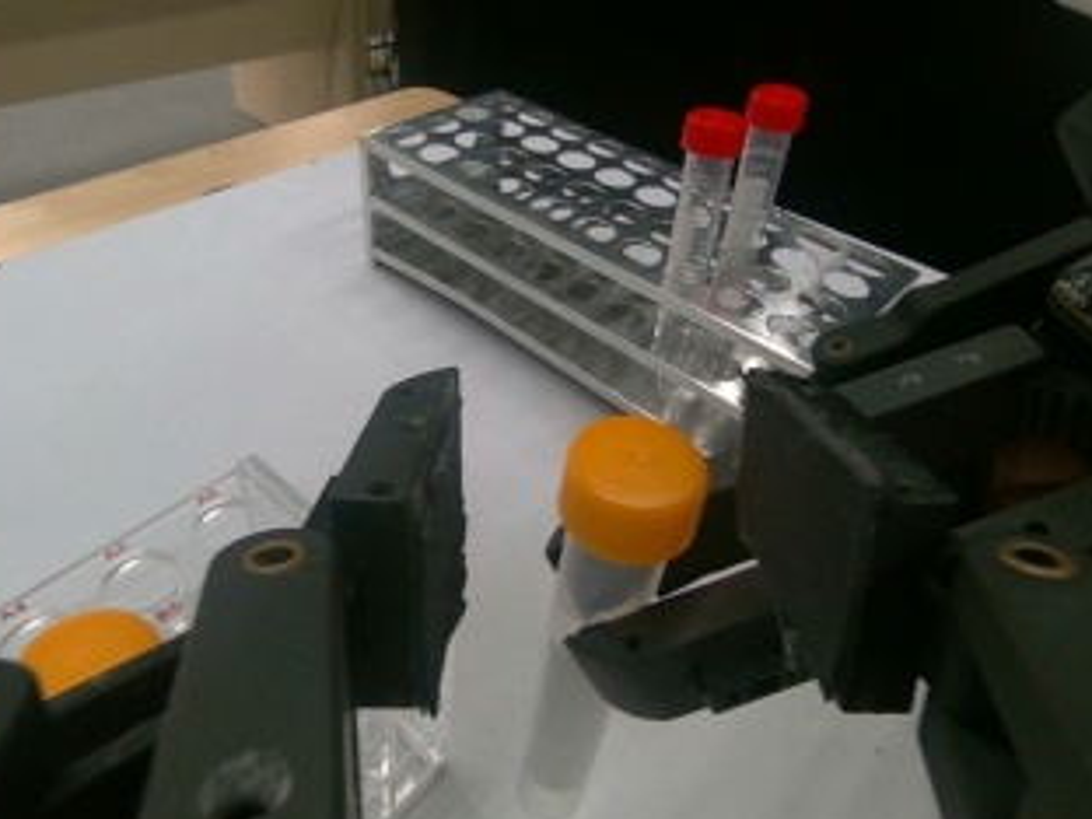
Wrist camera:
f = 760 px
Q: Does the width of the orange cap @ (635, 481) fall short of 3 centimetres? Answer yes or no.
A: yes
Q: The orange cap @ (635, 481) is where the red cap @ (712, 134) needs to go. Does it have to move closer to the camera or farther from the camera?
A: closer
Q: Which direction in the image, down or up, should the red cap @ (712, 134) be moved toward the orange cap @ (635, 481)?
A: down
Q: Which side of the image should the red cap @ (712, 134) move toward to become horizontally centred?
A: left
